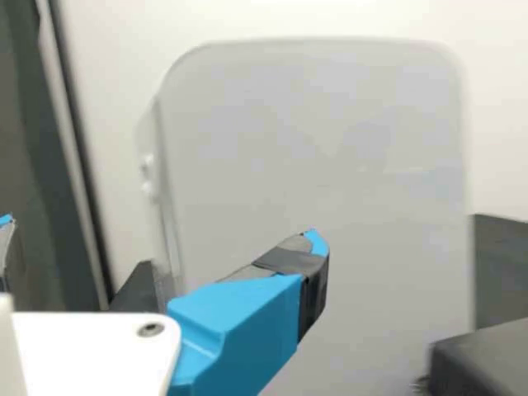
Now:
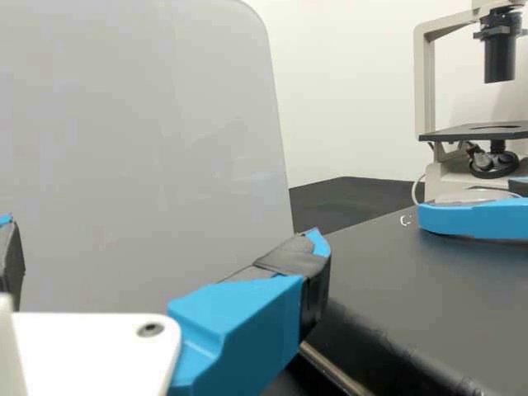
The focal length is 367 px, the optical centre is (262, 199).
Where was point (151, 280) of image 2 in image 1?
[318, 352]
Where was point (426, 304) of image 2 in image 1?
out of view
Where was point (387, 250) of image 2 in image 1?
out of view
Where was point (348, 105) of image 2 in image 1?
[498, 134]
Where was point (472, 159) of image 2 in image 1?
out of view
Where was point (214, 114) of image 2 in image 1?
[399, 174]
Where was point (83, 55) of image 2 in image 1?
[283, 119]
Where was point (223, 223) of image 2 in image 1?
[394, 295]
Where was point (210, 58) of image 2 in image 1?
[402, 113]
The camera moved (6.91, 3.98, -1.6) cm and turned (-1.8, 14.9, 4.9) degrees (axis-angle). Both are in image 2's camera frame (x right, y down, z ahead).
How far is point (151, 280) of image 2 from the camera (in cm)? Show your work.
Match in image 1: (318, 352)
Lens distortion: small
Corrected for the turn = (318, 352) rotated by (1.8, -14.9, -4.9) degrees = (234, 336)
Parallax in x = 234 - 151 = 83 px
Pixels from centre = 234 - 262 = -28 px
Depth = (focal length * move right - pixels from centre * move ahead) / parallax = (367 * 6.91 - (-28) * (-1.6)) / 83 = (2535.97 - 44.8) / 83 = 2491.17 / 83 = 30.0 cm
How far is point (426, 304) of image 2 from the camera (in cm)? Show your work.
Match in image 1: out of view, so can't triangulate
Depth by eye ≈ 19.5 cm
